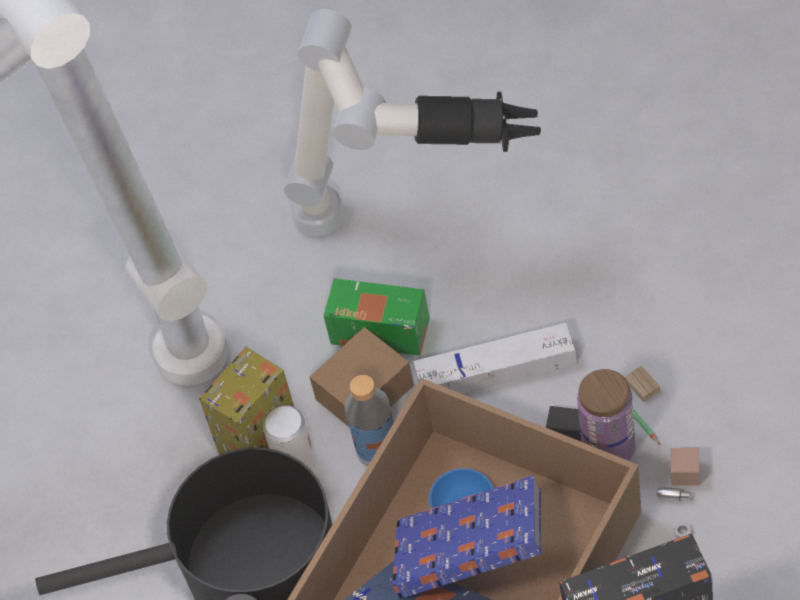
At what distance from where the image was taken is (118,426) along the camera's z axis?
3.241 metres

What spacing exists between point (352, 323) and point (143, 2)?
0.710 metres

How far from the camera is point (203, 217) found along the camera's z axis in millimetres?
3412

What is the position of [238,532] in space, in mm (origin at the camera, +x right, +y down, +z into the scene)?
(-205, 295, 3129)

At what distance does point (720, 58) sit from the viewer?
3.461 m

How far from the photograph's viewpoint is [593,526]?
121.15 inches

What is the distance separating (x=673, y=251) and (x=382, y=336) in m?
0.410

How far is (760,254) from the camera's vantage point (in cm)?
327.4

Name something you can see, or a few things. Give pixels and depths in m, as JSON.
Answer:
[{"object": "box", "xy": [357, 363], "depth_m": 3.181}, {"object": "book", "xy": [467, 537], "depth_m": 2.943}]

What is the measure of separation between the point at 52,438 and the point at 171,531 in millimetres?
296

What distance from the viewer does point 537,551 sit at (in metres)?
2.892

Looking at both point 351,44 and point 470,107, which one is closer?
point 470,107

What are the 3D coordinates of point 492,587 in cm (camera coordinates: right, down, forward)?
(11.4, 35.6, 304.7)

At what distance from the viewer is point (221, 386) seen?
120.09 inches

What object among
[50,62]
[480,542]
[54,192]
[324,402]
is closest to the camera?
[50,62]

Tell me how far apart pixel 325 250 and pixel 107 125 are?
0.602 m

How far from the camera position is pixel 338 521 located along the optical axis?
2.989m

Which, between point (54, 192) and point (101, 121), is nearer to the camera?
point (101, 121)
